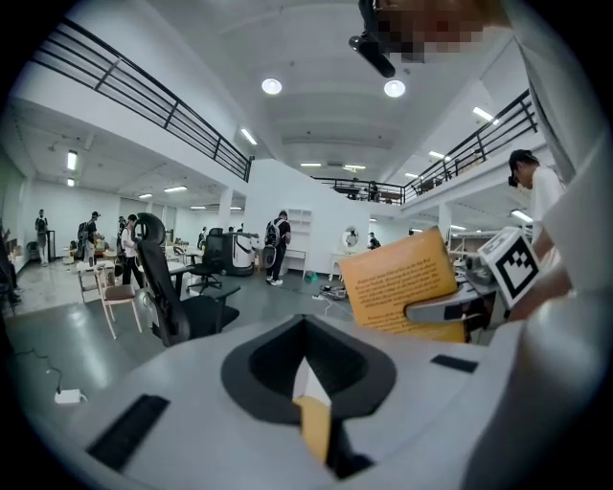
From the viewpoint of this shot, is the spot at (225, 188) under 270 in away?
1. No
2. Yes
2
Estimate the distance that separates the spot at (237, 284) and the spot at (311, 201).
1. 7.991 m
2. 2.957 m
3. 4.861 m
2
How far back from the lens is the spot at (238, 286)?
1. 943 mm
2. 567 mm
1
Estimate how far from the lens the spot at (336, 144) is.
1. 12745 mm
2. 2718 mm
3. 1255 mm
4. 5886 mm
4
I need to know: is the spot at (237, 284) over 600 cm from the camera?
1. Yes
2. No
2
